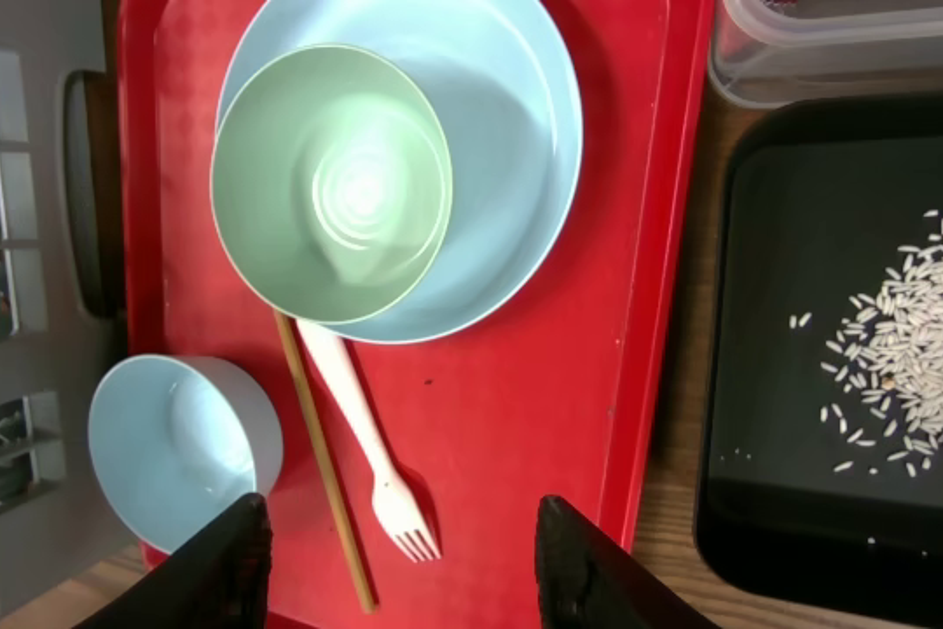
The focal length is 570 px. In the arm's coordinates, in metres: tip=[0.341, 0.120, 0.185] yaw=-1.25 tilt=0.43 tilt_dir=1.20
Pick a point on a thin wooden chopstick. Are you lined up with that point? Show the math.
Thin wooden chopstick: at (292, 352)
Spot straight below the gripper: (536, 328)
Gap right in the picture ≈ -0.133 m
Gap up in the picture ≈ -0.022 m
Picture right, in the arm's axes = (cos(yaw), sin(yaw)) = (cos(-1.25), sin(-1.25)) = (0.315, -0.949)
Picture up, in the arm's axes = (-sin(yaw), cos(yaw)) = (0.949, 0.315)
Move = gap right × picture right + gap up × picture up = -0.133 × (0.315, -0.949) + (-0.022) × (0.949, 0.315) = (-0.063, 0.119) m
Goal = tip + move = (0.341, 0.120) + (-0.063, 0.119) = (0.278, 0.239) m
Length of the move = √((-0.063)² + 0.119²) = 0.135 m
Lined up (within 0.02 m)? 0.135 ≥ 0.02, so no
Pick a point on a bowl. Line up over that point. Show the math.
Bowl: at (184, 421)
Spot straight below the gripper: (536, 328)
Gap right in the picture ≈ -0.217 m
Gap up in the picture ≈ -0.075 m
Picture right, in the arm's axes = (cos(yaw), sin(yaw)) = (cos(-1.25), sin(-1.25)) = (0.315, -0.949)
Picture up, in the arm's axes = (-sin(yaw), cos(yaw)) = (0.949, 0.315)
Move = gap right × picture right + gap up × picture up = -0.217 × (0.315, -0.949) + (-0.075) × (0.949, 0.315) = (-0.140, 0.182) m
Goal = tip + move = (0.341, 0.120) + (-0.140, 0.182) = (0.201, 0.302) m
Length of the move = √((-0.140)² + 0.182²) = 0.230 m
Lined up already (within 0.02 m)? 0.230 ≥ 0.02, so no
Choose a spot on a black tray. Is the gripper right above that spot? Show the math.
Black tray: at (823, 539)
Spot straight below the gripper: (536, 328)
Gap right in the picture ≈ 0.126 m
Gap up in the picture ≈ -0.084 m
Picture right, in the arm's axes = (cos(yaw), sin(yaw)) = (cos(-1.25), sin(-1.25)) = (0.315, -0.949)
Picture up, in the arm's axes = (-sin(yaw), cos(yaw)) = (0.949, 0.315)
Move = gap right × picture right + gap up × picture up = 0.126 × (0.315, -0.949) + (-0.084) × (0.949, 0.315) = (-0.040, -0.146) m
Goal = tip + move = (0.341, 0.120) + (-0.040, -0.146) = (0.301, -0.026) m
Length of the move = √((-0.040)² + (-0.146)²) = 0.151 m
Lined up (within 0.02 m)? 0.151 ≥ 0.02, so no
